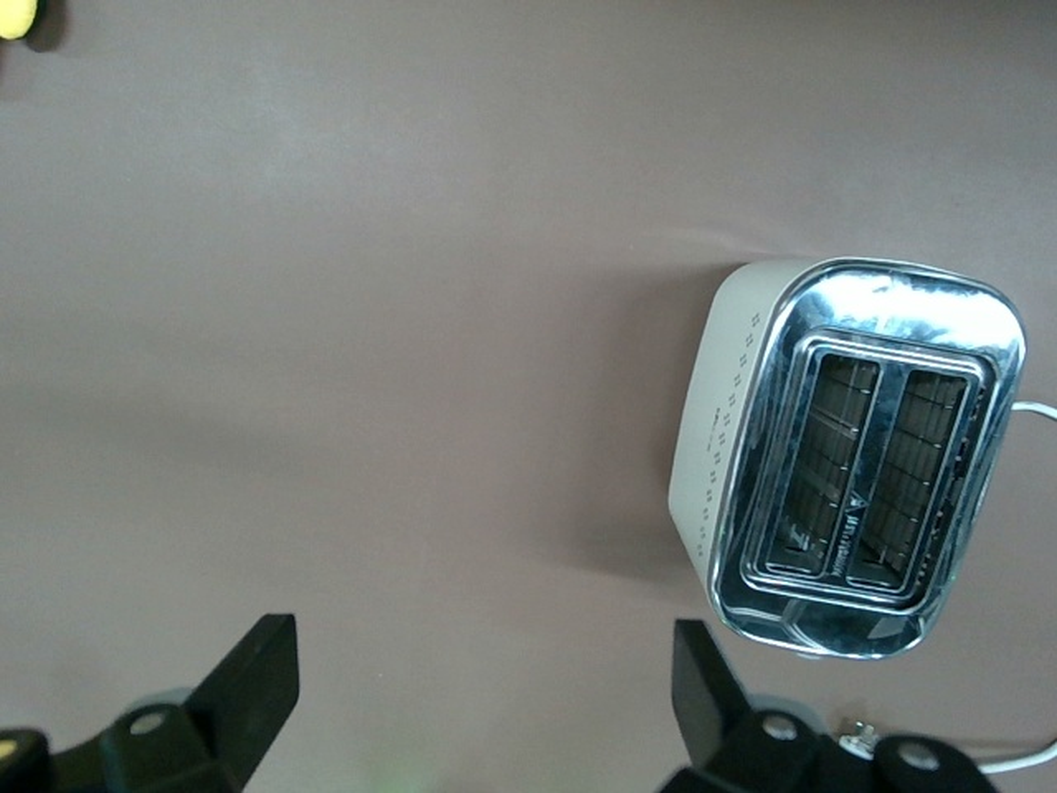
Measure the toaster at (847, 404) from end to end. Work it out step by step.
Physical size ≈ 24.5 cm
Edge pixels: (782, 646), (887, 261)
Apparent size = √((887 − 782)² + (646 − 261)²) = 399 px
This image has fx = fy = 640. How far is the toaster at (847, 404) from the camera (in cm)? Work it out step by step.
Distance from the camera = focal length × physical size ÷ apparent size = 640 × 24.5 ÷ 399 = 39.3 cm
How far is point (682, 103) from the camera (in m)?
0.512
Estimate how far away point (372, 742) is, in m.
0.638
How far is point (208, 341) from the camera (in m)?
0.565
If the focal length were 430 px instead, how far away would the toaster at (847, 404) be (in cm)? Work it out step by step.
Distance from the camera = focal length × physical size ÷ apparent size = 430 × 24.5 ÷ 399 = 26.4 cm
